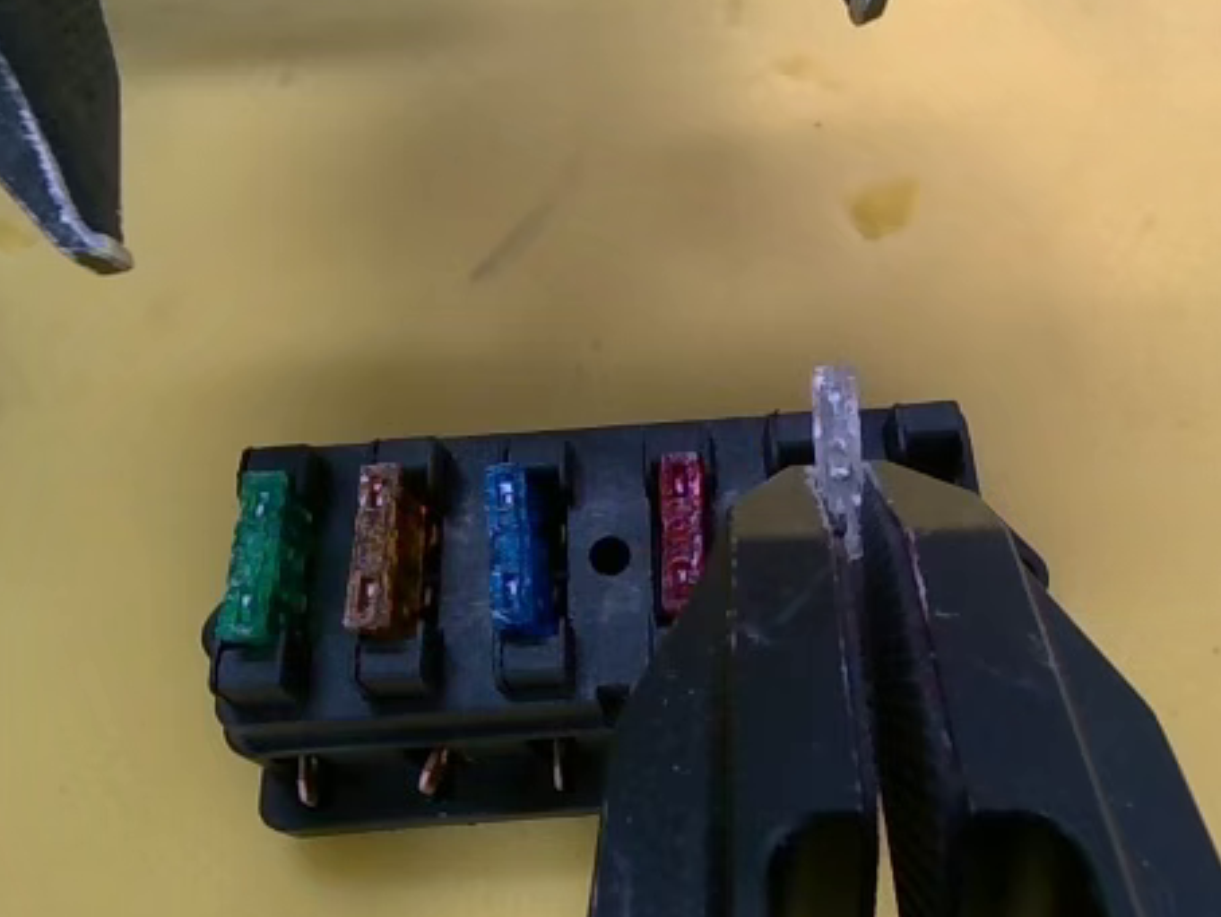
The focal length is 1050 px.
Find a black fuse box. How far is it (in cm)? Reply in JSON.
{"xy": [434, 716], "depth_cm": 11.3}
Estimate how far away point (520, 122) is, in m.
0.186
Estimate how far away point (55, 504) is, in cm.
15.4
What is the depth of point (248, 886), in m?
0.131
